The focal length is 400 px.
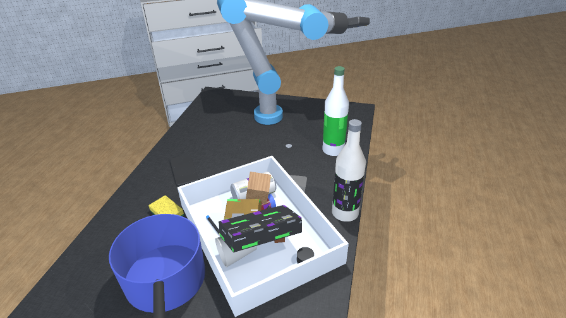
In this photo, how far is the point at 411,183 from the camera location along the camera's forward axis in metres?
2.159

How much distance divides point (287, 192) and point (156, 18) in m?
1.541

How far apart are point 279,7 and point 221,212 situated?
0.652 metres

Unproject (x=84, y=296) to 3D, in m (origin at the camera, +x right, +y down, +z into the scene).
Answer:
(-0.466, 0.322, 0.931)

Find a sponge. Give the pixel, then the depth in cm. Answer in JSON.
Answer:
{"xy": [165, 207], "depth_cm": 112.4}

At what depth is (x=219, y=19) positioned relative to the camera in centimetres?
233.3

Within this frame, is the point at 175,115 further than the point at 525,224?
Yes

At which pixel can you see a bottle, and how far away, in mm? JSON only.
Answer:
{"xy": [349, 176], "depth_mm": 1005}

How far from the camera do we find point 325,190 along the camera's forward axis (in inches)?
47.58

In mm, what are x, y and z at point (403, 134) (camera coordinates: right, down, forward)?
(769, -159, 2536)

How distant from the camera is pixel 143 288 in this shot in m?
0.833

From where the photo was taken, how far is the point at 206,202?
3.833 ft

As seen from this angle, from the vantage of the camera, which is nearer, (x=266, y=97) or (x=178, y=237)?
(x=178, y=237)

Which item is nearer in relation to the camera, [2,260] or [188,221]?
[188,221]

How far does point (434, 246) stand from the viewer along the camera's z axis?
181.3cm

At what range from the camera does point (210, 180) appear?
3.781ft

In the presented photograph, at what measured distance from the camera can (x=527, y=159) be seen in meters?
2.304

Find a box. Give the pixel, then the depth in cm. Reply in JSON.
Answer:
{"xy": [259, 228], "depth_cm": 92.0}

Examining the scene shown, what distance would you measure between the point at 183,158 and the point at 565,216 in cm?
184.8

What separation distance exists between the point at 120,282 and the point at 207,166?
0.521 metres
